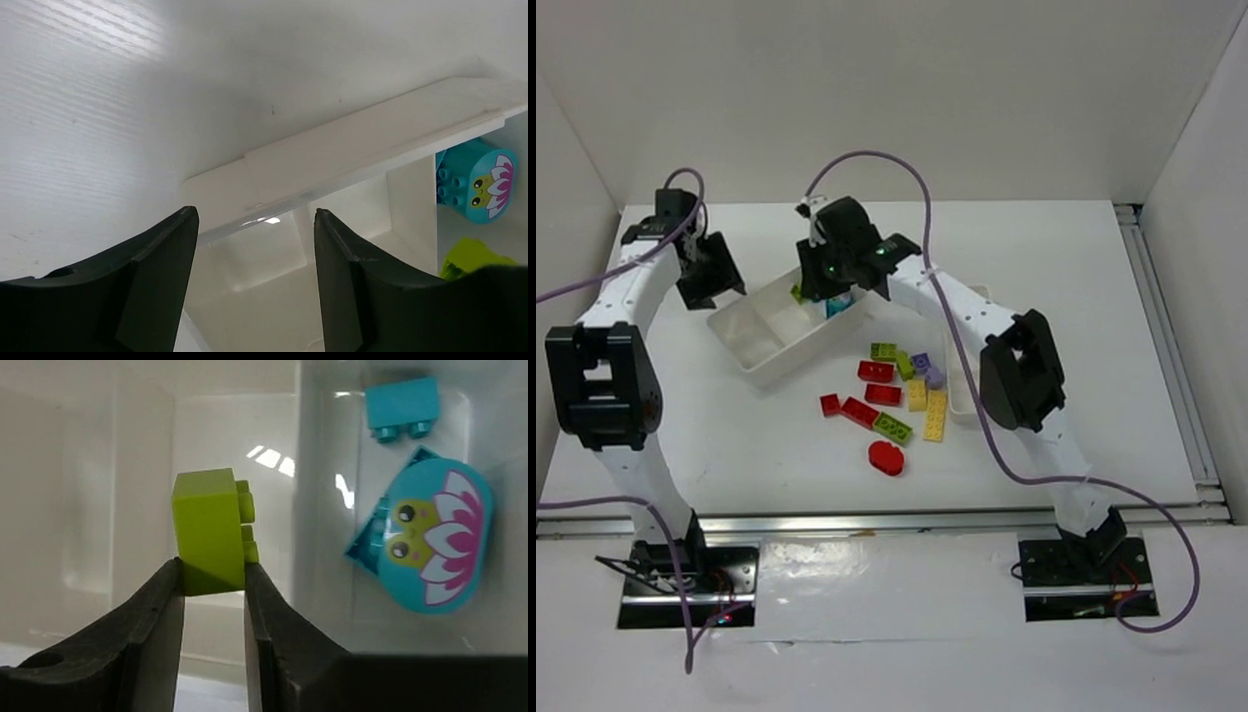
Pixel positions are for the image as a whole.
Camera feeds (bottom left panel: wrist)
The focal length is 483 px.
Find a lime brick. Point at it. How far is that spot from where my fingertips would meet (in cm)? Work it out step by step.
Where the fingertips would meet: pixel (213, 571), depth ≈ 14.9 cm
Lime brick: pixel (209, 526), depth ≈ 14.0 cm
Ahead = object depth - fingertip depth = 14.0 - 14.9 = -0.9 cm
Right of the fingertips ≈ -0.1 cm
Down from the fingertips ≈ -1.4 cm
Total distance = √(ahead² + right² + down²) = √((-0.9)² + (-0.1)² + (-1.4)²) = 1.7 cm
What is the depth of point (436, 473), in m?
0.19
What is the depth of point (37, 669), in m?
0.07
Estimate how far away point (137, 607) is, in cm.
10.3
